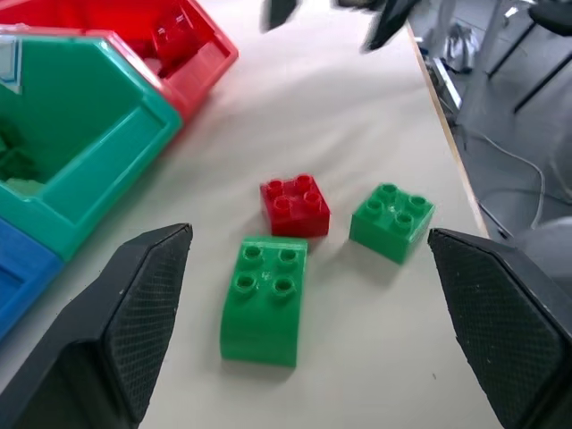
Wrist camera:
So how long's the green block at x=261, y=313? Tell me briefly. Somewhere around 5.4 centimetres.
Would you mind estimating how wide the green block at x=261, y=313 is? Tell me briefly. 3.0 centimetres or so.
